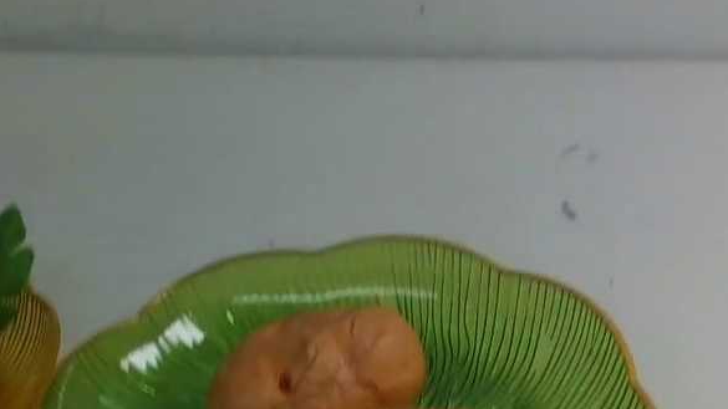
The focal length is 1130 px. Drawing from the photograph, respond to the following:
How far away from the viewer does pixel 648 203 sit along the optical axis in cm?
62.8

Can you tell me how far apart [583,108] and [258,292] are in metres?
0.30

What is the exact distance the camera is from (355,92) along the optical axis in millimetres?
781

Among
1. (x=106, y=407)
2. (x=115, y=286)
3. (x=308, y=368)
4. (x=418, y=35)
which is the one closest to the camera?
(x=308, y=368)

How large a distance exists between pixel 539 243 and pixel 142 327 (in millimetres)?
221

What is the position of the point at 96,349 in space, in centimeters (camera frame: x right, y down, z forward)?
(-11.8, 6.4, 49.1)

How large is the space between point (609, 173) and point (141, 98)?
33.9cm

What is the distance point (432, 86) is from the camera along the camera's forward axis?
777mm

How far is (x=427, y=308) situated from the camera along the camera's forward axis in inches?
20.58

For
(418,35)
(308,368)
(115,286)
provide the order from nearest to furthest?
(308,368) → (115,286) → (418,35)

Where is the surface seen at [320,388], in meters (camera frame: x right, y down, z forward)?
(-0.017, 0.071, 0.428)

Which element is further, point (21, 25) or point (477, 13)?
point (21, 25)

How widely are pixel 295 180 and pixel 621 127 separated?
0.662 ft

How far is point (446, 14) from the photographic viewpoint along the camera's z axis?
795mm

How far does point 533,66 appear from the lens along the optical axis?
31.05 inches

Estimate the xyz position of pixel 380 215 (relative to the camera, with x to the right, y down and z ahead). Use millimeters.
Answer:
(9, 6, 643)

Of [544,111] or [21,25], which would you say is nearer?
[544,111]

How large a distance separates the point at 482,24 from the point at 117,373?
40.7cm

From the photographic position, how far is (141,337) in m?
0.50

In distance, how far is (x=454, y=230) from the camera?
2.044ft

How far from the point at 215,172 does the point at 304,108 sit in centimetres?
9.4

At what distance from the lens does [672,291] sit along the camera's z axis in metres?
0.56

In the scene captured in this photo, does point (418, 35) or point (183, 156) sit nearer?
point (183, 156)
